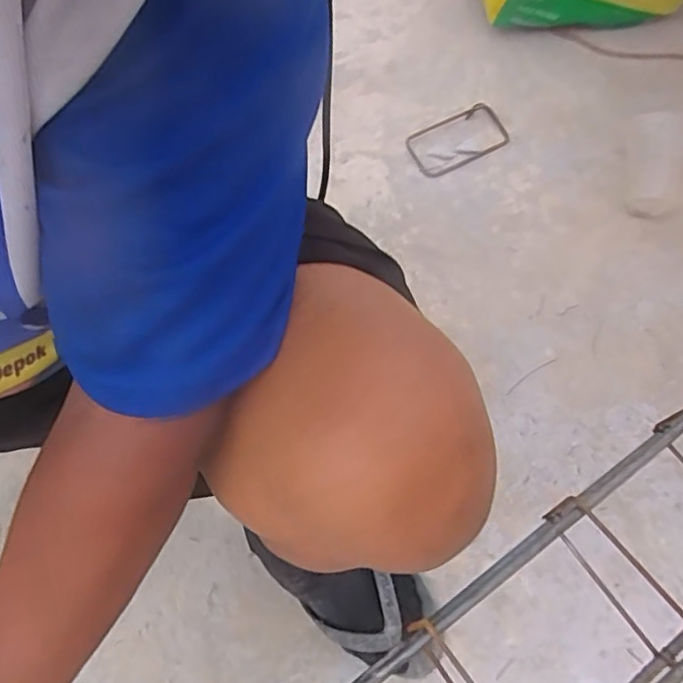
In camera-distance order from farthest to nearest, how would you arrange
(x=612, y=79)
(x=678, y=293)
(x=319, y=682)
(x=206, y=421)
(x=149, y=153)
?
(x=612, y=79) > (x=678, y=293) > (x=319, y=682) > (x=206, y=421) > (x=149, y=153)

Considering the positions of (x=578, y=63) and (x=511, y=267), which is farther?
(x=578, y=63)

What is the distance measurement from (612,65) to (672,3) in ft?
0.419

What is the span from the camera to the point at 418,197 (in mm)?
948

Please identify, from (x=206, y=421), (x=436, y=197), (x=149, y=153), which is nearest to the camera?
(x=149, y=153)

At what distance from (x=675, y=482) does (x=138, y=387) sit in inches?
27.41

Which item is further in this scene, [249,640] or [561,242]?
[561,242]

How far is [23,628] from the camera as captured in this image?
31.1 centimetres

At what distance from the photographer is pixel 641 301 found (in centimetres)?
83.7

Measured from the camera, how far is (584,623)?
0.649 m

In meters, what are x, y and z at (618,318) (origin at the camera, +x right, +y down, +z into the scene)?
(0.381, -0.031, 0.824)

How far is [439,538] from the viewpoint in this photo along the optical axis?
0.274 metres

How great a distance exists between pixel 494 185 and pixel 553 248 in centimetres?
14.9

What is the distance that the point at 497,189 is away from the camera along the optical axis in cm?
93.2

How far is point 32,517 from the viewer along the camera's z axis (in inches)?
12.07

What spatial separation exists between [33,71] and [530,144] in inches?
36.51

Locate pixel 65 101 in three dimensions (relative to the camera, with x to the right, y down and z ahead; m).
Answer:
(-0.079, -0.069, 0.172)

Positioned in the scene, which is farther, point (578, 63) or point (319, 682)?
point (578, 63)

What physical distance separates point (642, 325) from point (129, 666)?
0.765 metres

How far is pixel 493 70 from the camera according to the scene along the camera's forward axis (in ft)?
3.499

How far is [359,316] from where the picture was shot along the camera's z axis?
0.284 m

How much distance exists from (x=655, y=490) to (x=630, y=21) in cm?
84.2

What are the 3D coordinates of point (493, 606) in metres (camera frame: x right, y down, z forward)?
(0.168, 0.293, 0.663)
